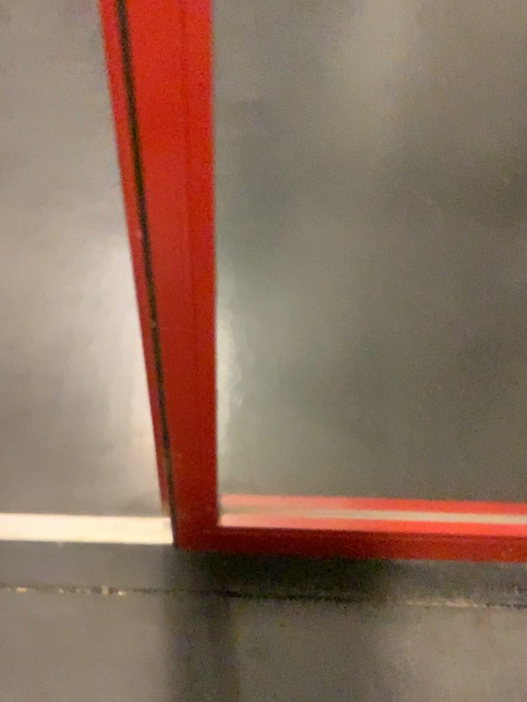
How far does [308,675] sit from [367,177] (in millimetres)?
1118

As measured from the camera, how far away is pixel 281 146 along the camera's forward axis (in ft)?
6.42

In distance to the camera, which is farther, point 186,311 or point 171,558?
point 171,558

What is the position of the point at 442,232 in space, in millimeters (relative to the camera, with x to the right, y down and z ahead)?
(375, -248, 1807)

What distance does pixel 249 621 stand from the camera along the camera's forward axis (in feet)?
4.09

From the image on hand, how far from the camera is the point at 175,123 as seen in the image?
67 cm

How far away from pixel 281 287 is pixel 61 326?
44 cm

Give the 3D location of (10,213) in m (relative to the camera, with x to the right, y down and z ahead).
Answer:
(-0.54, -0.29, 1.78)

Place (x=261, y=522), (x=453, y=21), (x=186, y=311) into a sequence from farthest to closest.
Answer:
(x=453, y=21)
(x=261, y=522)
(x=186, y=311)

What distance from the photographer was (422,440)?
1461 millimetres

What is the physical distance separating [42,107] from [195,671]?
1.40m

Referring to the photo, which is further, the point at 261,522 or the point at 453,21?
the point at 453,21

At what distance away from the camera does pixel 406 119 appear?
80.7 inches

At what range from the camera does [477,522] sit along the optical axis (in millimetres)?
1249

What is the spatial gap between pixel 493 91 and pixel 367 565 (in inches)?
52.9

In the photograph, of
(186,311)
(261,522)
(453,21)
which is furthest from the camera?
(453,21)

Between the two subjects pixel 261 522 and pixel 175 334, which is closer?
pixel 175 334

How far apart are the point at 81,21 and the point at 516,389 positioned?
151 centimetres

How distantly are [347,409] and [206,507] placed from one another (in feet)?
1.37

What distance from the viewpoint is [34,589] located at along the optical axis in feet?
4.16

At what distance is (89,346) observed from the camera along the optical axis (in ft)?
5.11

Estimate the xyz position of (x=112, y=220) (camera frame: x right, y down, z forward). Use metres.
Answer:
(-0.32, -0.27, 1.77)

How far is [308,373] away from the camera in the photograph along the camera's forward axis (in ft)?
5.08
